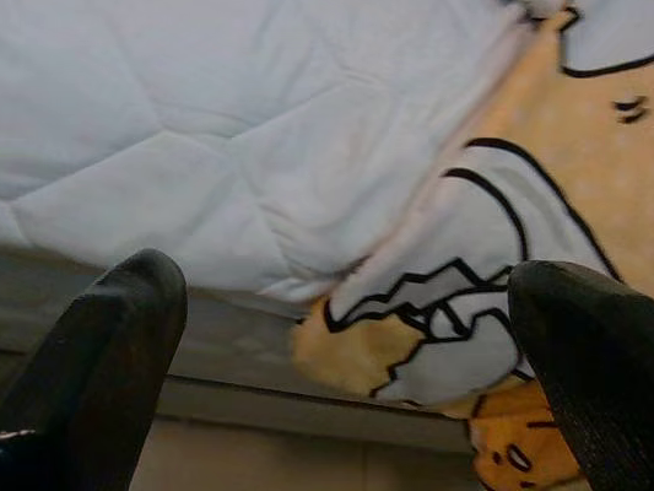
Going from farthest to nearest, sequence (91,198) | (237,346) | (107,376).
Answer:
1. (237,346)
2. (91,198)
3. (107,376)

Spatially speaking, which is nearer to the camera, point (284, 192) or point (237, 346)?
point (284, 192)

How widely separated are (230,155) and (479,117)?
0.518ft

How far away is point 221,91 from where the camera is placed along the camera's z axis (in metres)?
0.29

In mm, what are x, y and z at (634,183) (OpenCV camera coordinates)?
(196, -40, 322)

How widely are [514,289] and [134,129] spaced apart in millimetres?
230

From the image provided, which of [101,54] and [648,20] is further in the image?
[648,20]

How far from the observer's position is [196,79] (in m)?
0.28

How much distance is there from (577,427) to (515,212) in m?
0.24

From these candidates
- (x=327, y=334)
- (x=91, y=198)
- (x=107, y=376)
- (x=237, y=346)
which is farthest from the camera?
(x=237, y=346)

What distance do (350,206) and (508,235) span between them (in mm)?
98

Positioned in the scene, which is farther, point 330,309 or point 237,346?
point 237,346

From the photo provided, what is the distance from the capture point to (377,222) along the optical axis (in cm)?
30.1

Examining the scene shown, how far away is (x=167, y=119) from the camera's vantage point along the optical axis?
27.3cm

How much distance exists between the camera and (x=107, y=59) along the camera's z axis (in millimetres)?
268

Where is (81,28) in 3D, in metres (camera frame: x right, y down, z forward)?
(-0.136, -0.120, 0.267)

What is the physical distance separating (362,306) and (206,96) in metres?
0.16

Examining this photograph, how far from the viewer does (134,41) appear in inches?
10.83

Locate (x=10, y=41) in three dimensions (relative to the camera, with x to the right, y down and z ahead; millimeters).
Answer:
(-167, -108, 254)

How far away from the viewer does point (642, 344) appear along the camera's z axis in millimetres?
68

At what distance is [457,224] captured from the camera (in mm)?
299

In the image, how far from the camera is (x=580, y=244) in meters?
0.32

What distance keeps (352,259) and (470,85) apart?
14.1cm
